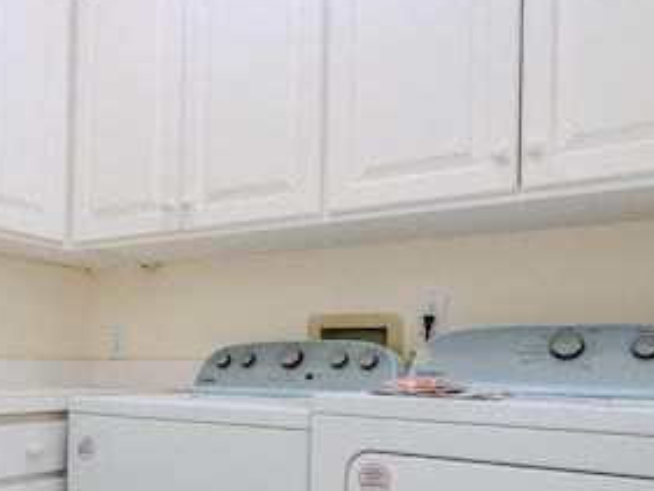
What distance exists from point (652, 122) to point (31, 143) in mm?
1553

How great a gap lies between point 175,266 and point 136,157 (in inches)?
18.3

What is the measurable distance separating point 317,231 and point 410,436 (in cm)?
75

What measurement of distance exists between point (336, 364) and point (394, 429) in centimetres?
61

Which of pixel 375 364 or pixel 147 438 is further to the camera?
pixel 375 364

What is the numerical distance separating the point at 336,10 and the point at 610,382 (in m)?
1.06

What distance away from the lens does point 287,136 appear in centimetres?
179

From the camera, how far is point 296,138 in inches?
70.1

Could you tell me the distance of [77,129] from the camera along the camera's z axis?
6.86 feet

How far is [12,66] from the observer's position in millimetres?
1924

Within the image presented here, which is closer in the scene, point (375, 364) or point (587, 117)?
point (587, 117)

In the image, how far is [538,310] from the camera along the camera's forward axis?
5.92ft

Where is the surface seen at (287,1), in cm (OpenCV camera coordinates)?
(-12, -60, 184)

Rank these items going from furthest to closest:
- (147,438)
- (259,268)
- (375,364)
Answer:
(259,268), (375,364), (147,438)

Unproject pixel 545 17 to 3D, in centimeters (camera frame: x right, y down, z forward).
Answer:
(42, -44, 156)

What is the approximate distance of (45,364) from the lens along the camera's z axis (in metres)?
2.23

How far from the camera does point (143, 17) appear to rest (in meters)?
2.04

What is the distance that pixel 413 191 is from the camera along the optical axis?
163 centimetres

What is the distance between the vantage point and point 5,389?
76.1 inches

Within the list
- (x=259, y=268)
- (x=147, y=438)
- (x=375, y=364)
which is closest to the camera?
(x=147, y=438)

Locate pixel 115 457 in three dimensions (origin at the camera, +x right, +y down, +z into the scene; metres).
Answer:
(-0.50, 0.50, 1.49)

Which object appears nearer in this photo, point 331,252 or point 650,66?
point 650,66

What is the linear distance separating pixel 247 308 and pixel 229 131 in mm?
573
